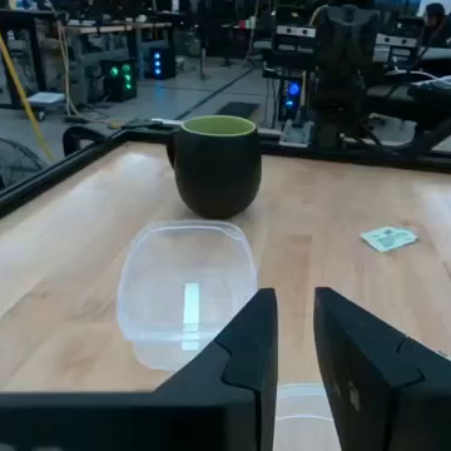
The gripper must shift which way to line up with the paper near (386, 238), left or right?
Right.
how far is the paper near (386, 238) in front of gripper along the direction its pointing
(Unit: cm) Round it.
34 cm.
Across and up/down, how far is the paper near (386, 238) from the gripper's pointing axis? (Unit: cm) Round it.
14 cm right / 11 cm down.
